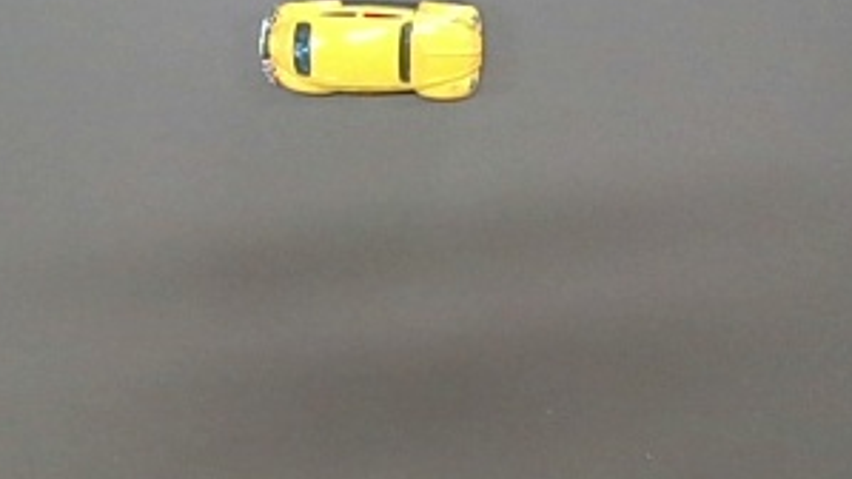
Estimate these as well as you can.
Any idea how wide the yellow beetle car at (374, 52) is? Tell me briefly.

4.6 cm, roughly.

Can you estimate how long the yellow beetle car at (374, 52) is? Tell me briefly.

11.0 cm end to end.

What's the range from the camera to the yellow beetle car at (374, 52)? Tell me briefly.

I'd say 53.7 cm.

